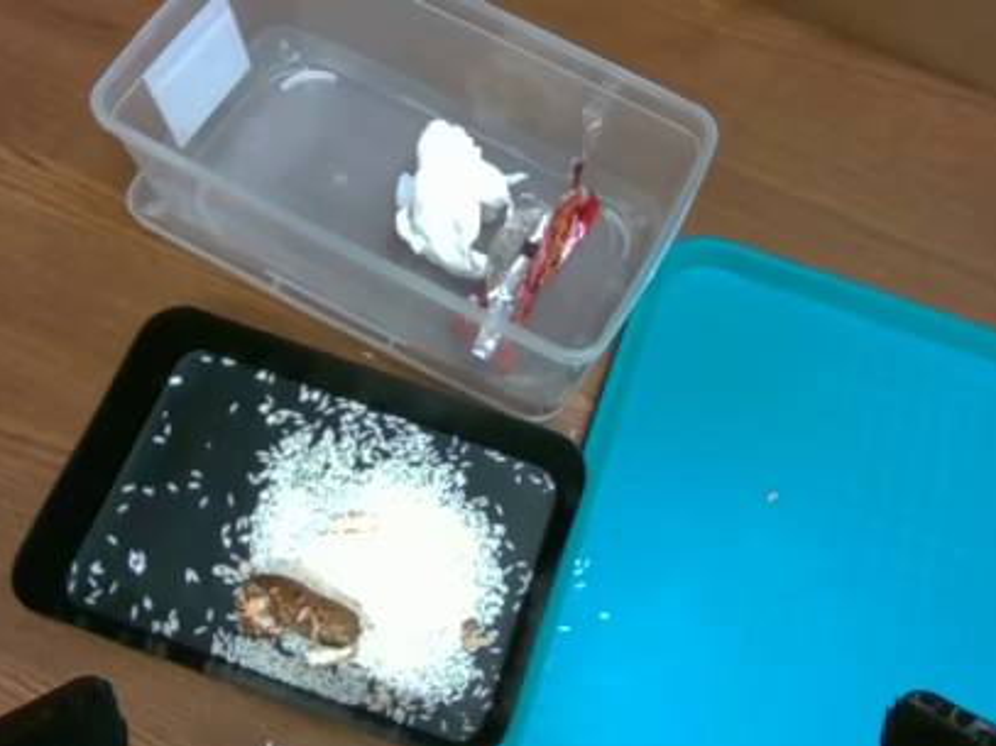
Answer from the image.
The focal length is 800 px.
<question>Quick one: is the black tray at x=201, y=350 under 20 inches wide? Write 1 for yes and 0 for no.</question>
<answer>1</answer>
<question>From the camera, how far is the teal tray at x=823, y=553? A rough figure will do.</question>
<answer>19 inches.</answer>
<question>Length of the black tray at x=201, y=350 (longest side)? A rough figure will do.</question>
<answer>11 inches.</answer>
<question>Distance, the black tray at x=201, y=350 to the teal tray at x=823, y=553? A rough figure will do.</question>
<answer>16 inches.</answer>
